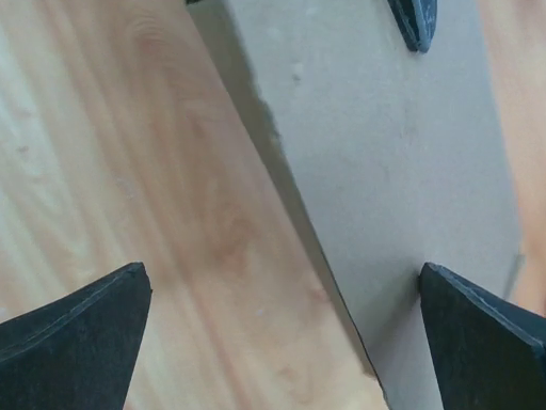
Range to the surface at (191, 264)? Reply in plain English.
Around 10.5 in.
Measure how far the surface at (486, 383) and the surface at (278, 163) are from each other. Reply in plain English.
Roughly 2.6 in in a straight line.
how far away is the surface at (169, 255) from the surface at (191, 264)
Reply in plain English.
I get 0.6 in.
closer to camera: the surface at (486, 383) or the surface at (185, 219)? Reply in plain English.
Closer: the surface at (486, 383)
